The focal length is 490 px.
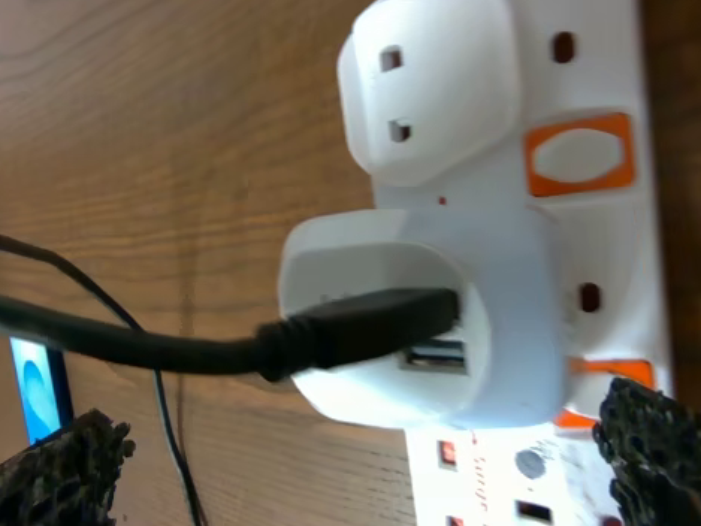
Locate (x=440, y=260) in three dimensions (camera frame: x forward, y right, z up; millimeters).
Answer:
(90, 17, 0)

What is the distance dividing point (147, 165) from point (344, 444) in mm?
166

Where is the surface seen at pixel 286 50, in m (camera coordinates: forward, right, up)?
(0.180, -0.024, 0.080)

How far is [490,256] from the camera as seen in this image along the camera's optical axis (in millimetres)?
89

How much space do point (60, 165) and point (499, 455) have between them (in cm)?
30.2

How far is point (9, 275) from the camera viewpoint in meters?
0.38

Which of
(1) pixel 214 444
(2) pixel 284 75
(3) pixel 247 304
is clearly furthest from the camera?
(1) pixel 214 444

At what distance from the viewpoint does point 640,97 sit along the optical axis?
0.10 metres

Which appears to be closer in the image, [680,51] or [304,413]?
[680,51]

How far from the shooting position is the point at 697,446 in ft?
0.24

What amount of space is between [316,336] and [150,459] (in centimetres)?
26.4

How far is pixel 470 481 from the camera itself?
0.13 metres

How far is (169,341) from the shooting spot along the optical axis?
6.2 centimetres

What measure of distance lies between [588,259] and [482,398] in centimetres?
4.1

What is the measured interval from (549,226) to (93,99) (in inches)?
10.37

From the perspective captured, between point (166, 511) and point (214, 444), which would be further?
point (166, 511)

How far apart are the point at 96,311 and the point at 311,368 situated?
0.27 m

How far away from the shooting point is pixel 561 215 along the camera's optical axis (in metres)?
0.11

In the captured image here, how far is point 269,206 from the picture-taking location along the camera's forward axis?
0.643ft

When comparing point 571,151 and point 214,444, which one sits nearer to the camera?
point 571,151

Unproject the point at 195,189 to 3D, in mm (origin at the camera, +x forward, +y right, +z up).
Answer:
(223, -72, 34)

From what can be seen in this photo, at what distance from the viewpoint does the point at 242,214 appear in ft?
0.68

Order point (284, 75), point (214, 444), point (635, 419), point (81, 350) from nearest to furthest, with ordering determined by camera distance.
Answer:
point (81, 350)
point (635, 419)
point (284, 75)
point (214, 444)
